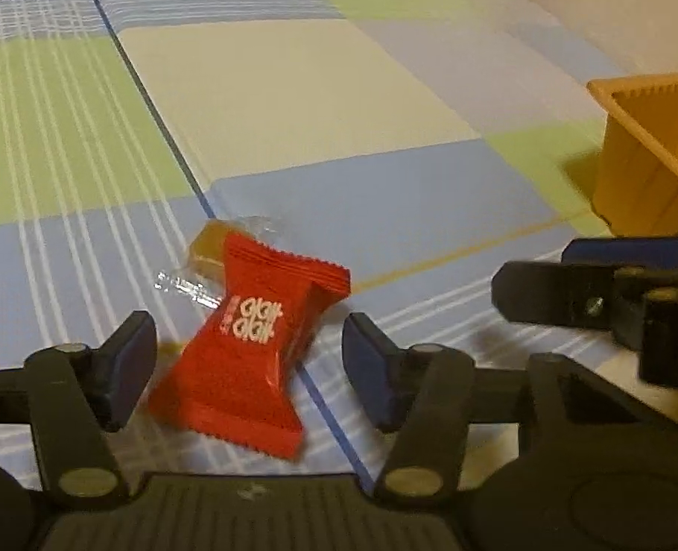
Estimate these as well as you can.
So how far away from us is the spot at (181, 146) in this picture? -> Around 244mm
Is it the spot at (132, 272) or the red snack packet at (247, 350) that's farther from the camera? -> The spot at (132, 272)
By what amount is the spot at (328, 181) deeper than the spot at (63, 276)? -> Around 73mm
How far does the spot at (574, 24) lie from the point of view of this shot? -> Around 521mm
